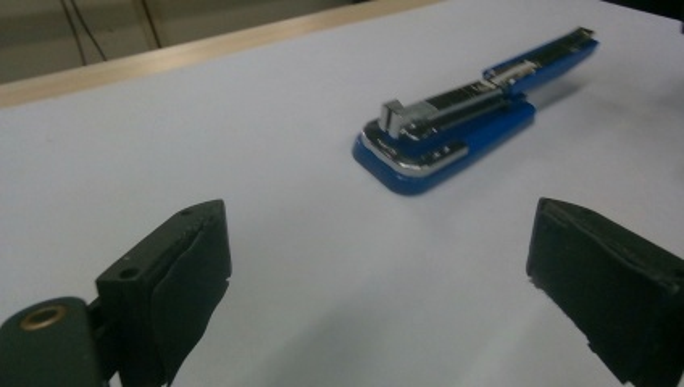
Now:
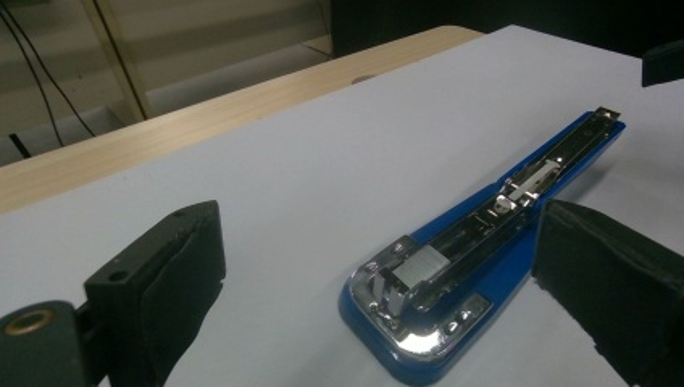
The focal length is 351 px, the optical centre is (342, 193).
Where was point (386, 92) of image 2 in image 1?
[400, 25]
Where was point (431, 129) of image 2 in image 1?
[437, 52]
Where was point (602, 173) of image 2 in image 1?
[577, 87]
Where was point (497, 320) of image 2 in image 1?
[472, 167]
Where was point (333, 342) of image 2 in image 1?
[346, 171]
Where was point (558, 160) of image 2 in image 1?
[536, 62]
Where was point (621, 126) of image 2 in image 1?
[596, 43]
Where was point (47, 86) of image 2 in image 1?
[83, 37]
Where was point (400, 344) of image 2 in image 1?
[396, 164]
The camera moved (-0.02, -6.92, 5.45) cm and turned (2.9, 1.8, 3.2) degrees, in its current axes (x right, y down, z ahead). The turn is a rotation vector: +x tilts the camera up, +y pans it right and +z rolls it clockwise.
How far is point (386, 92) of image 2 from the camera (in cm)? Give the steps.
Same point in image 1: (400, 25)
Lens distortion: small
Corrected for the turn = (400, 25) rotated by (-2.9, -1.8, -3.2) degrees = (379, 44)
Shift in y = 44 - 92 = -48 px
Pixels from centre = 44 - 193 = -149 px
Depth = (focal length * move down - pixels from centre * move ahead) / shift = (351 * (-6.92) - (-149) * 5.45) / (-48) = (-2428.92 - (-812.05)) / (-48) = -1616.87 / (-48) = 33.7 cm
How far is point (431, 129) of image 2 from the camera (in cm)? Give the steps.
Same point in image 1: (437, 52)
Lens distortion: small
Corrected for the turn = (437, 52) rotated by (-2.9, -1.8, -3.2) degrees = (416, 69)
Shift in y = 69 - 129 = -60 px
Pixels from centre = 69 - 193 = -124 px
Depth = (focal length * move down - pixels from centre * move ahead) / shift = (351 * (-6.92) - (-124) * 5.45) / (-60) = (-2428.92 - (-675.8)) / (-60) = -1753.12 / (-60) = 29.2 cm
